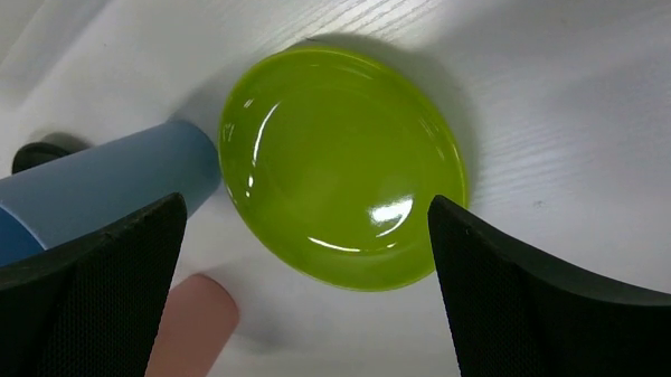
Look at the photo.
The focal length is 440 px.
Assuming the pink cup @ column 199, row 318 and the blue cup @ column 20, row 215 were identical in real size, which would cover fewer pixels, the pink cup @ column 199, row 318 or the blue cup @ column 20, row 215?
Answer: the pink cup
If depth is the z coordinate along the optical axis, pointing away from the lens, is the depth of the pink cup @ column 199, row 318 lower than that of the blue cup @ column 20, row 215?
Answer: no
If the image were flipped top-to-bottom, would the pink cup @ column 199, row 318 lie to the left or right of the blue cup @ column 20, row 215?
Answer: right
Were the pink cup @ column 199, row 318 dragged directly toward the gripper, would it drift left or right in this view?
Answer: right
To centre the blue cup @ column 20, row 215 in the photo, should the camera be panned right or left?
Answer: left
